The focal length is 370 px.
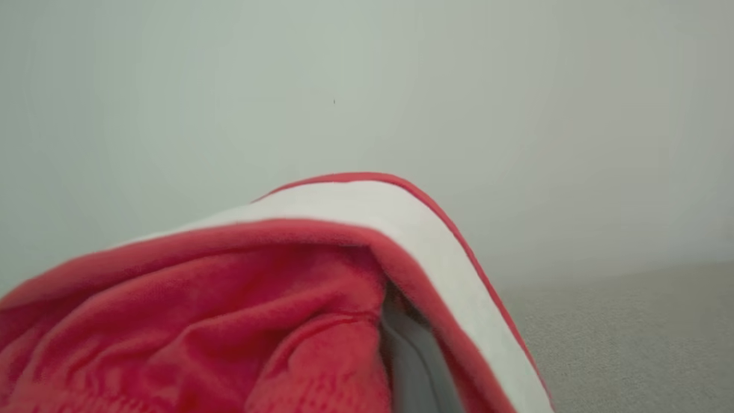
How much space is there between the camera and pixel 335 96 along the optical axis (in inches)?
24.11

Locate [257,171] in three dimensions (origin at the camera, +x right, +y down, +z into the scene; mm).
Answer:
(-185, -57, 629)

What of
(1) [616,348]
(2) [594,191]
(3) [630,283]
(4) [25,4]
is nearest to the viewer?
(1) [616,348]

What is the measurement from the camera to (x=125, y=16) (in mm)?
553

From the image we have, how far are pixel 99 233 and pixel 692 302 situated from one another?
852 millimetres

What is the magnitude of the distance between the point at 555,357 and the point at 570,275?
19.54 inches

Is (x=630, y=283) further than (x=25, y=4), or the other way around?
(x=25, y=4)

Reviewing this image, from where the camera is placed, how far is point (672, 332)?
12.70 inches

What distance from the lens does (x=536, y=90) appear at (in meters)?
0.642

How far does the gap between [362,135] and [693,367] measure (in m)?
0.523

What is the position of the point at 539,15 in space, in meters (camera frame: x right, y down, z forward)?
(0.283, -0.314, 0.610)

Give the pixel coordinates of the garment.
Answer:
(202, 349)

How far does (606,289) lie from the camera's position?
41.9 cm

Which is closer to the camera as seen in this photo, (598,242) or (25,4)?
(25,4)

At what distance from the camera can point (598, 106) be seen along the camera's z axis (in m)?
0.658

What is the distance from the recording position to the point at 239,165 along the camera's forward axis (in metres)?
0.624

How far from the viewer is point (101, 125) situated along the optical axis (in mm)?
584

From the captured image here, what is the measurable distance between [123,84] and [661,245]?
1062mm
